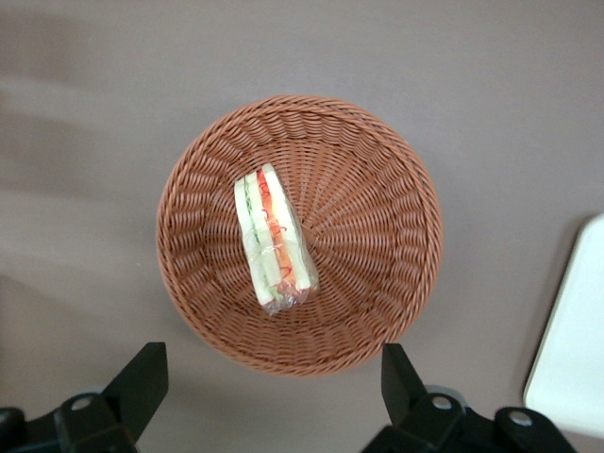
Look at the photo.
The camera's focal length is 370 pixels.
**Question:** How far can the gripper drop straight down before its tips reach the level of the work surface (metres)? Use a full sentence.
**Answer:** The fingertips are 0.268 m off the work surface.

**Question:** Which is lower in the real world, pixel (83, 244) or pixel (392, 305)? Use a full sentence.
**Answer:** The one that's lower is pixel (83, 244).

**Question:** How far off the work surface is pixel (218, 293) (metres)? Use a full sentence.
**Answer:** Relative to the work surface, the height of pixel (218, 293) is 0.018 m.

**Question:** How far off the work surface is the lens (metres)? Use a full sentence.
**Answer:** The lens's height over the work surface is 0.422 m.

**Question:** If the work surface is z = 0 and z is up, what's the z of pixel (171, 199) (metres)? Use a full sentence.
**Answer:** Measured up from the work surface, pixel (171, 199) is at 0.057 m.

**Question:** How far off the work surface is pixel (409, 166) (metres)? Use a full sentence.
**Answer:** Relative to the work surface, the height of pixel (409, 166) is 0.061 m.

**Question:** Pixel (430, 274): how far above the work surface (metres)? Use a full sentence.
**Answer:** Pixel (430, 274) is 0.059 m above the work surface.

